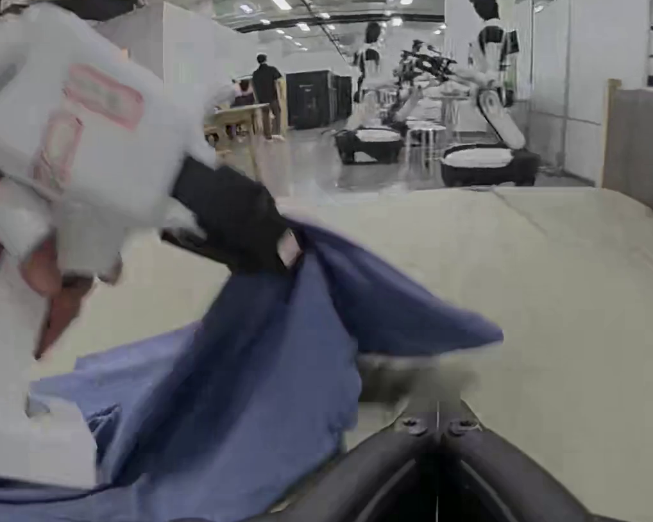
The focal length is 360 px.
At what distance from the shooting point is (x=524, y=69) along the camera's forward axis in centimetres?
317.2

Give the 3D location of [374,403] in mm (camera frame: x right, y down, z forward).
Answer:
(41, 140, 341)

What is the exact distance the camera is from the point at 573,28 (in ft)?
7.228

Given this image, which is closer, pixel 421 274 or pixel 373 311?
pixel 373 311

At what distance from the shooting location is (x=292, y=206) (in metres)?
1.021

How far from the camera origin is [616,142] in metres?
0.805

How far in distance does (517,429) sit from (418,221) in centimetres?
58.3

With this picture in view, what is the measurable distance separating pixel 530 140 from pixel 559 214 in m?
3.280

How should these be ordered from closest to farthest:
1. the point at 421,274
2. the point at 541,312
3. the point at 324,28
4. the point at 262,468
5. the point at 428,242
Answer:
the point at 262,468 → the point at 541,312 → the point at 421,274 → the point at 428,242 → the point at 324,28

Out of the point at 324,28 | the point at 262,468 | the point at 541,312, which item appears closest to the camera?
the point at 262,468

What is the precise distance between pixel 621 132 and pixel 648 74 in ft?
5.649

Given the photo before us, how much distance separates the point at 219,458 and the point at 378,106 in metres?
3.975

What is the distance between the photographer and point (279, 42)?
23.212 feet

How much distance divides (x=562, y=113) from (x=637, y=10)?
1289 mm

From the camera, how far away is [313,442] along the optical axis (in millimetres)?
287

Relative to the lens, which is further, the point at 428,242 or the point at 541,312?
the point at 428,242

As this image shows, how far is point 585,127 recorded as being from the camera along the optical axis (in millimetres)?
2340

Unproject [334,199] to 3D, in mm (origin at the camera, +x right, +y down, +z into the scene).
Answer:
(20, -176, 1044)

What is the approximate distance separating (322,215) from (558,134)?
3.027m

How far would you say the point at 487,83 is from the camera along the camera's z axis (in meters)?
2.019

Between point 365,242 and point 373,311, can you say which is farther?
point 365,242

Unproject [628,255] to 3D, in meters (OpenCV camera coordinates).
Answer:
(0.546, -0.006, 0.504)

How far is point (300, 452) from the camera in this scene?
281 millimetres
